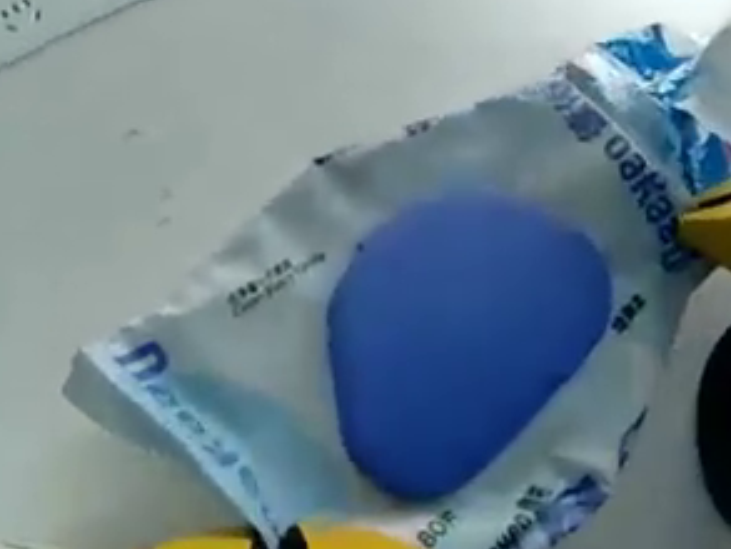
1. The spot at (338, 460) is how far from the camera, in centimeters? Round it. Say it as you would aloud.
thirteen centimetres
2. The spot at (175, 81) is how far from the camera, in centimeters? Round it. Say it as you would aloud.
nineteen centimetres
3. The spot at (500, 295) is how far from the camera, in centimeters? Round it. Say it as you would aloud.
fifteen centimetres
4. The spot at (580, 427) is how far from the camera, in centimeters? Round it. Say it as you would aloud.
fifteen centimetres
